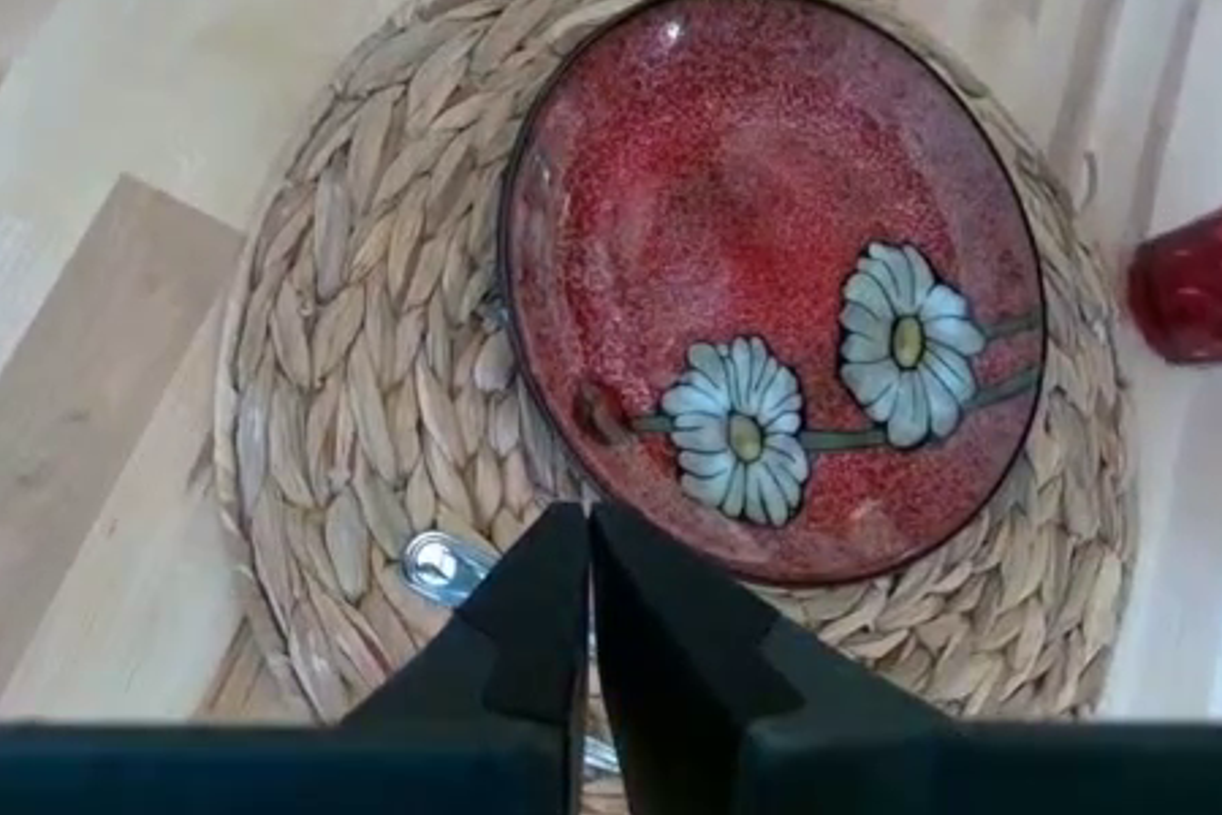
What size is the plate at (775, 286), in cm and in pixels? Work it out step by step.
Real size: about 21.0 cm
Edges: (602, 30), (941, 539)
Apparent size = sqrt((941 - 602)^2 + (539 - 30)^2) = 612 px
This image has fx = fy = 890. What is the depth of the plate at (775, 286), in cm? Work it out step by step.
Depth = focal length * real size / apparent size = 890 * 21.0 / 612 = 30.5 cm
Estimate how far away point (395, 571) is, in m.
0.273
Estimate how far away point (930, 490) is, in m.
0.310
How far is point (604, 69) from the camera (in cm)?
29.8
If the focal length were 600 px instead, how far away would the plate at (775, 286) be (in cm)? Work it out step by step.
Depth = focal length * real size / apparent size = 600 * 21.0 / 612 = 20.6 cm
